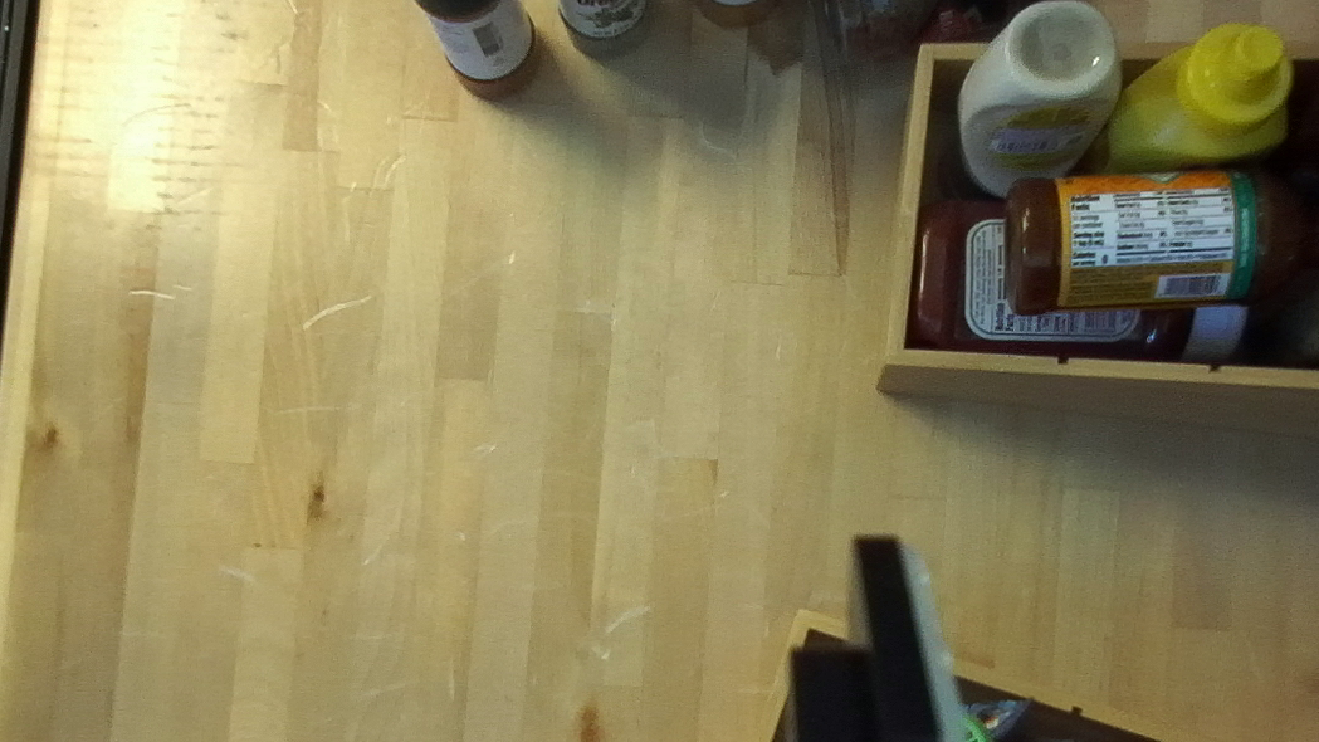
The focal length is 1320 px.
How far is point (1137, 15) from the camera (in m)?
0.654
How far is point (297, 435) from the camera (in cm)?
64.5
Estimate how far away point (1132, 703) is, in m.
0.635
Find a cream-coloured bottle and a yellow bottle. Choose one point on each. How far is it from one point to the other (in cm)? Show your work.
Cream-coloured bottle: pixel (1037, 96), depth ~ 50.4 cm
Yellow bottle: pixel (1197, 118), depth ~ 51.4 cm
Offset across the image ~ 6.5 cm
Depth offset = 51.4 - 50.4 = 1.0 cm
Straight-line distance = sqrt(offset across the image**2 + depth offset**2) = sqrt(6.5**2 + 1.0**2) = 6.6 cm
